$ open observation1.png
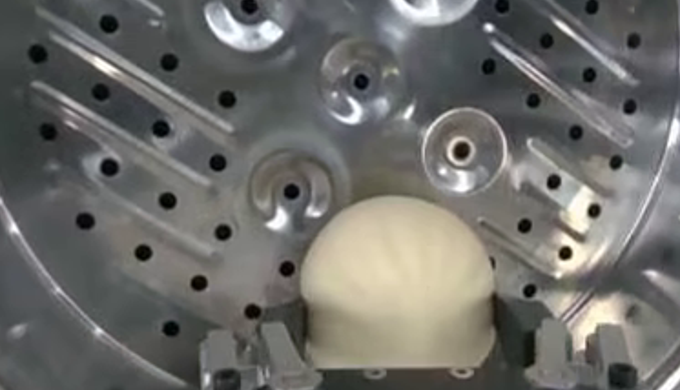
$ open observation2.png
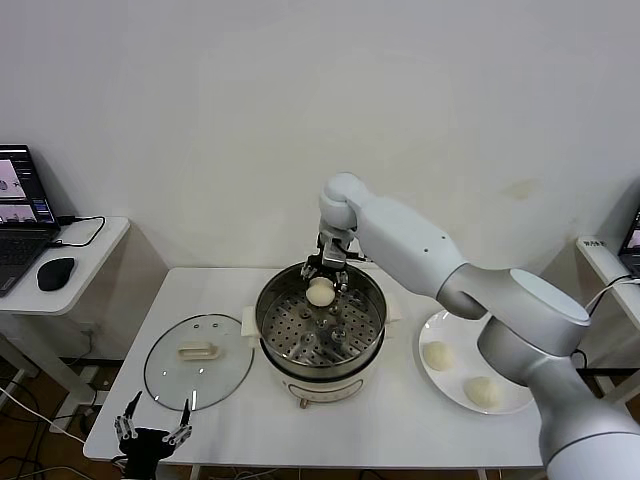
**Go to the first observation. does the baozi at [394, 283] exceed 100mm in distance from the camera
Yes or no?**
yes

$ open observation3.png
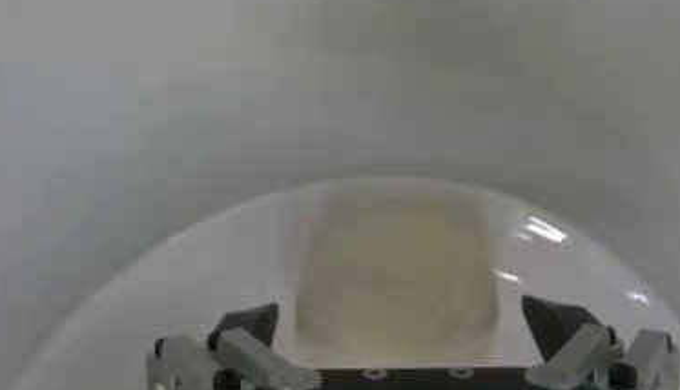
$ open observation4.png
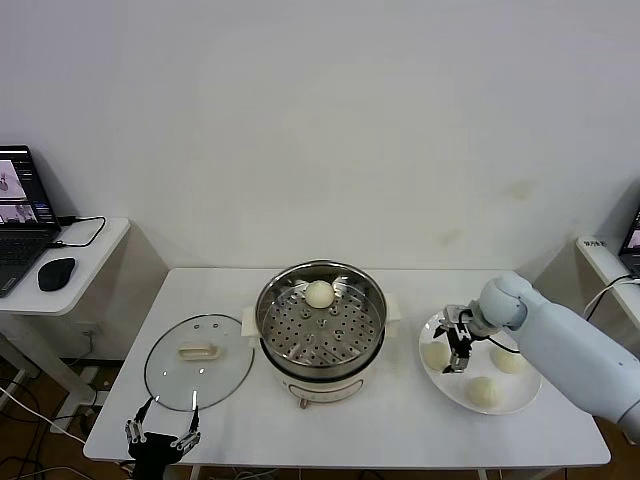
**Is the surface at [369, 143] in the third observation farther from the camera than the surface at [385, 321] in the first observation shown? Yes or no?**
yes

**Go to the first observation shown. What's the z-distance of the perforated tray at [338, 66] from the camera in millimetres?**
231mm

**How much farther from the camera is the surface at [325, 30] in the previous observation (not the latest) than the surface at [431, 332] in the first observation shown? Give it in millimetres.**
38mm

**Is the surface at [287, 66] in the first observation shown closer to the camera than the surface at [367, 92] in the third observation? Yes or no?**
yes

